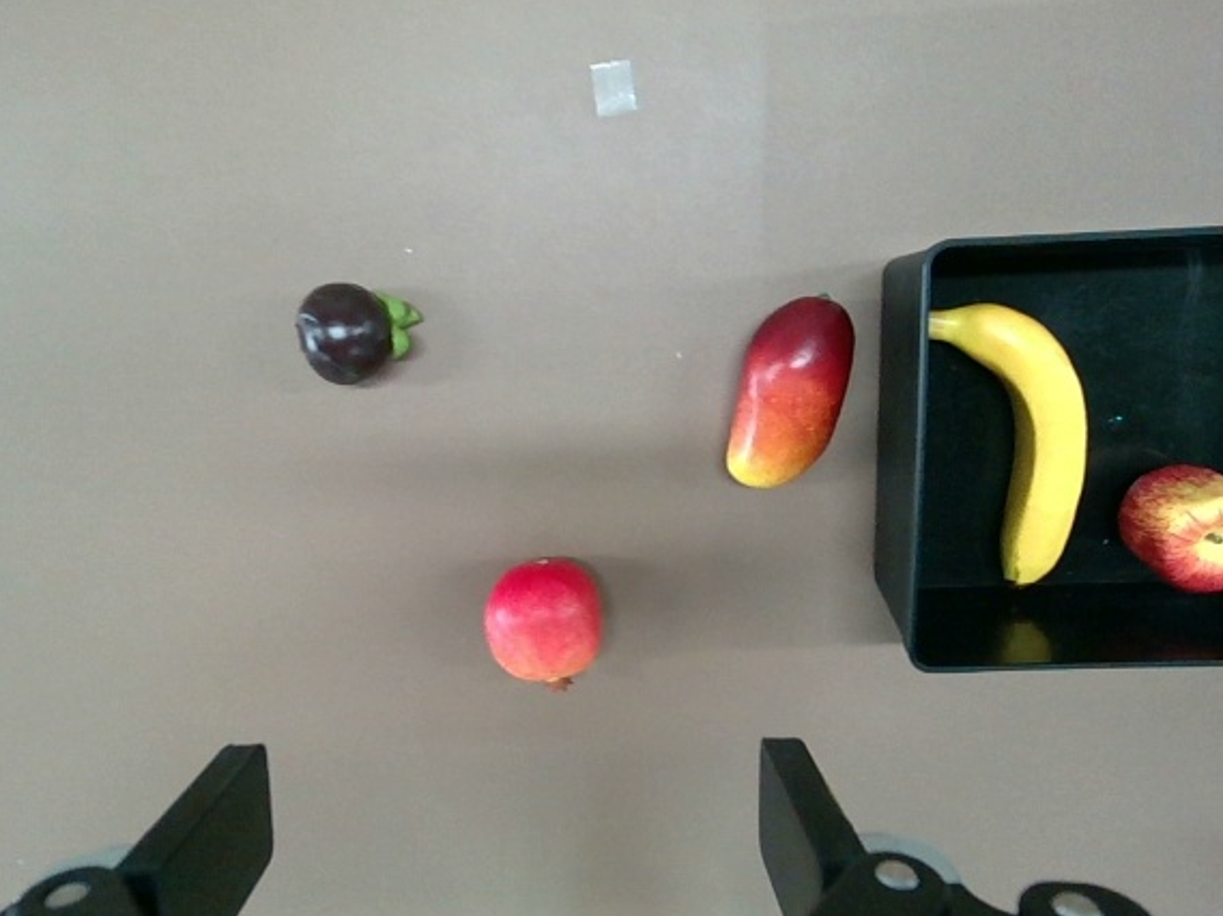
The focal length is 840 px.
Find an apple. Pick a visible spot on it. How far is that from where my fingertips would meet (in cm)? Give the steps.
Where the fingertips would meet: pixel (519, 761), depth ≈ 16.4 cm
Apple: pixel (1187, 530), depth ≈ 48.5 cm
Ahead = object depth - fingertip depth = 48.5 - 16.4 = 32.1 cm
Right of the fingertips ≈ 37.2 cm
Down from the fingertips ≈ -1.3 cm
Straight-line distance = √(ahead² + right² + down²) = √(32.1² + 37.2² + (-1.3)²) = 49.2 cm
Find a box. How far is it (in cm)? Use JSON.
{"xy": [899, 461], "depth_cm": 48.8}
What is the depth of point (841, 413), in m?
0.543
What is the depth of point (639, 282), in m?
0.529
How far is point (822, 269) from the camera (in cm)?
52.4
